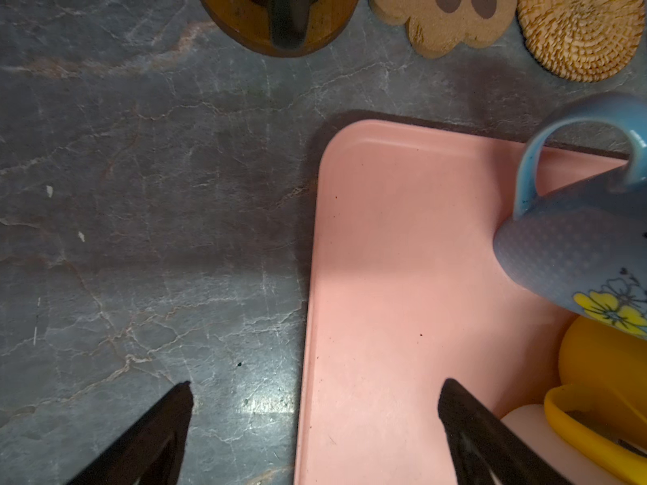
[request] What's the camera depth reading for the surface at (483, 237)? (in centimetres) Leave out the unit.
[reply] 19.6
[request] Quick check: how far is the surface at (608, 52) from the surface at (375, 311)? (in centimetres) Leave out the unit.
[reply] 25.1
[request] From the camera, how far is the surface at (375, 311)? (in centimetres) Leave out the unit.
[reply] 18.3
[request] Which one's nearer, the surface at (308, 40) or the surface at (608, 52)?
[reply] surface at (308, 40)
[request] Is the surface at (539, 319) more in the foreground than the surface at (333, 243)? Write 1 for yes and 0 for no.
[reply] 0
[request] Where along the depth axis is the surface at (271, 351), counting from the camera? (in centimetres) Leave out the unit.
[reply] 17.4
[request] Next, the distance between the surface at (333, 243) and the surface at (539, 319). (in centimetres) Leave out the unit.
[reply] 16.2
